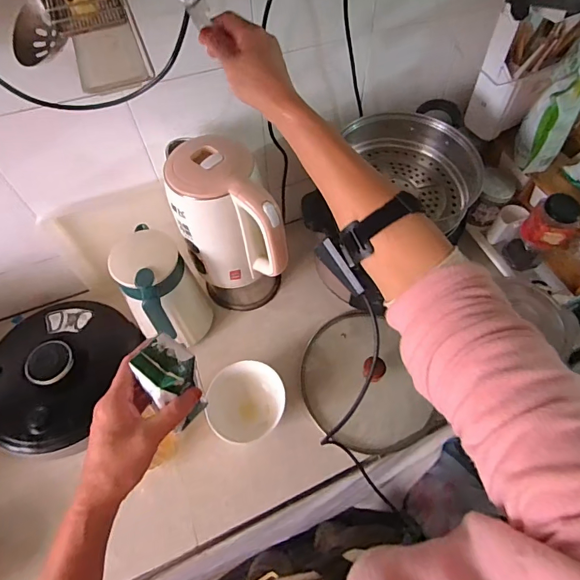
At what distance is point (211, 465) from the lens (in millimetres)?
746

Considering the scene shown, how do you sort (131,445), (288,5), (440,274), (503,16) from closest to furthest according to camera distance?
(440,274) < (131,445) < (288,5) < (503,16)

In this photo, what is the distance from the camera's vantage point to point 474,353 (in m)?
0.280

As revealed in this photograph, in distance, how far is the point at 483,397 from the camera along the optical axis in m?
0.266

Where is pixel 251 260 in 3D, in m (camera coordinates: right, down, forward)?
(-0.064, -0.055, 0.711)

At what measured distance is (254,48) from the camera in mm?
372

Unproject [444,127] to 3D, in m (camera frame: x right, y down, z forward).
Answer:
(0.263, -0.275, 0.655)

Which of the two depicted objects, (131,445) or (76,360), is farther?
(76,360)

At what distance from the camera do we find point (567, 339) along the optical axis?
696 millimetres

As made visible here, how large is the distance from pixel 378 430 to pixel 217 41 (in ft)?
2.176

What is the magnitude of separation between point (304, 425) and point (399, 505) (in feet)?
1.724

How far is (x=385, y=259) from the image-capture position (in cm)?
36.2

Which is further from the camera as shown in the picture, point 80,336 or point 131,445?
point 80,336

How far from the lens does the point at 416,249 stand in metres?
0.349

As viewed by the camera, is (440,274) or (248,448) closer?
(440,274)

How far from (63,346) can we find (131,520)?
0.295 m

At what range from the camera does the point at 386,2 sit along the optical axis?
0.582m

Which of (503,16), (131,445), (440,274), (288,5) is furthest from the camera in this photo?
(503,16)

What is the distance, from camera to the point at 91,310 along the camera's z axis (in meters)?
0.805

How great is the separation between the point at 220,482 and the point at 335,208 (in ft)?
1.774

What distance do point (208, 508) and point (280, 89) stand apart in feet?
2.110

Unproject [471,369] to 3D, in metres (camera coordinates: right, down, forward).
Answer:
(0.122, 0.052, 0.278)

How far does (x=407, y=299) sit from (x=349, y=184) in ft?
0.382
